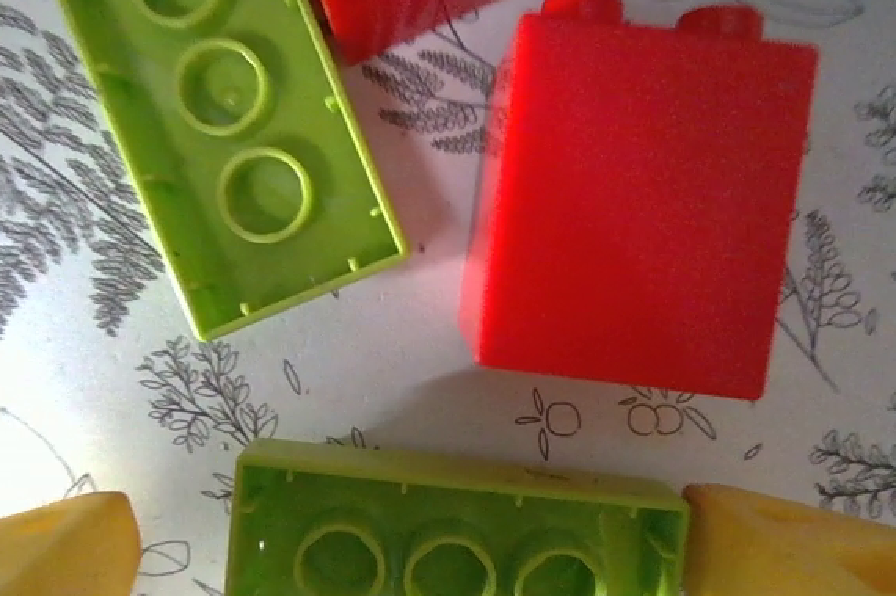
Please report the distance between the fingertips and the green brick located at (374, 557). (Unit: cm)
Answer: 0.7 cm
